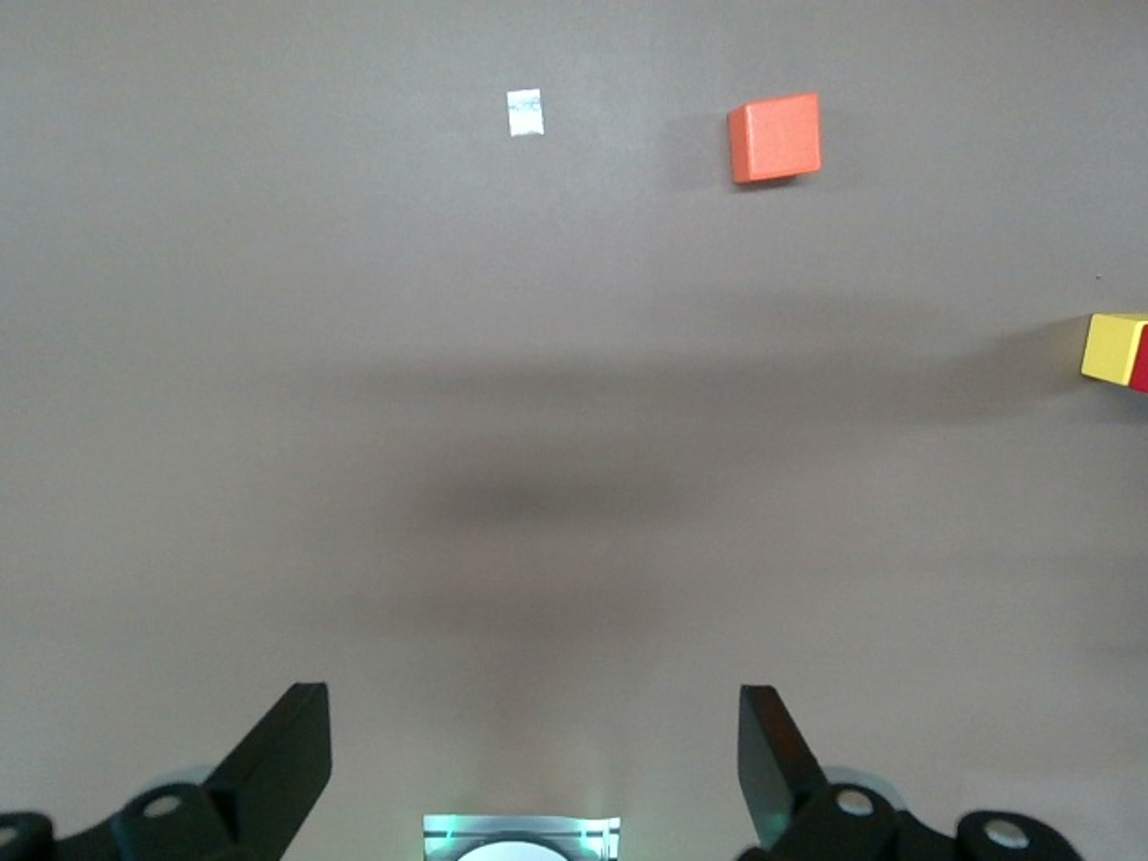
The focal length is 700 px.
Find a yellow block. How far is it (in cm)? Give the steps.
Position in the image: (1114, 332)
Edges: (1103, 380), (1121, 314)
Apparent span = √((1121 - 1103)² + (380 - 314)²) = 68 px
Physical span ≈ 5.2 cm
Depth = focal length × physical span / apparent span = 700 × 5.2 / 68 = 53.5 cm
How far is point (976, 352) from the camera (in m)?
0.563
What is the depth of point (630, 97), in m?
0.499
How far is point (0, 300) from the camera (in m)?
0.530
